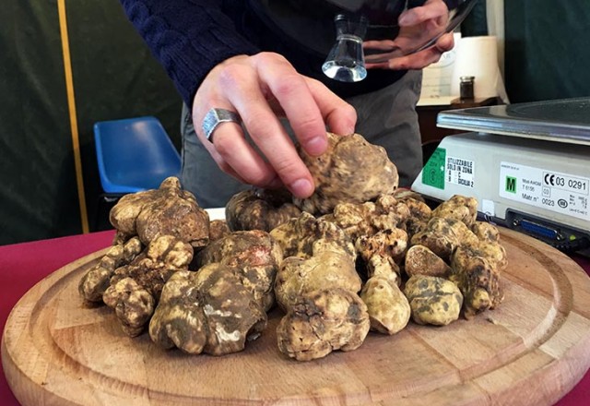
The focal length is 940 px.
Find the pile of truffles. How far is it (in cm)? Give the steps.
Position in the image: (297, 263)
Opposite edges: (83, 278), (503, 248)
Size in pixels = √((503 - 83)² + (278 - 248)²) = 421 px
Physical size ≈ 25.7 cm
Depth = focal length × physical size / size in pixels = 940 × 25.7 / 421 = 57.4 cm
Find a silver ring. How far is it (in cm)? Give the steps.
Position in the image: (218, 119)
Opposite edges: (202, 127), (234, 112)
Size in pixels = √((234 - 202)² + (127 - 112)²) = 35 px
Physical size ≈ 2.4 cm
Depth = focal length × physical size / size in pixels = 940 × 2.4 / 35 = 64.5 cm
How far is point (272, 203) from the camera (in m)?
0.658
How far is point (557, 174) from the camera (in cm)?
67.3
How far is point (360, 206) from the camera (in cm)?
62.2
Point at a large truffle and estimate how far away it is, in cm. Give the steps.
Position in the image: (206, 312)
Opposite edges: (152, 316), (263, 309)
Size in pixels = √((263 - 152)² + (316 - 309)²) = 111 px
Physical size ≈ 6.2 cm
Depth = focal length × physical size / size in pixels = 940 × 6.2 / 111 = 52.5 cm
